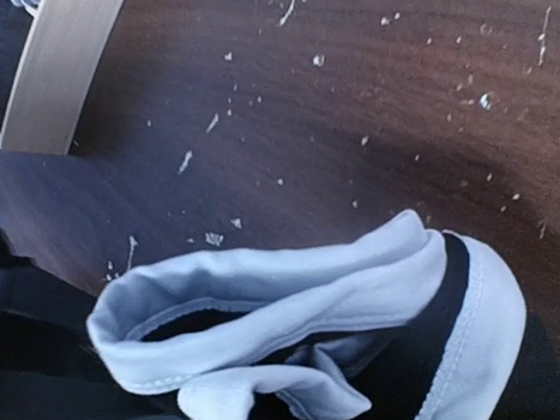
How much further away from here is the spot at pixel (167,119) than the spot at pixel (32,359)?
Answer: 91 millimeters.
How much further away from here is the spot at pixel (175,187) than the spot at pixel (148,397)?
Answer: 80 millimeters.
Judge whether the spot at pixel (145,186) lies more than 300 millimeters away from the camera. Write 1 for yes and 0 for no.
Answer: 0
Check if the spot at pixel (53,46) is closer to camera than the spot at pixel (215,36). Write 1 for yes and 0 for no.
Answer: 0
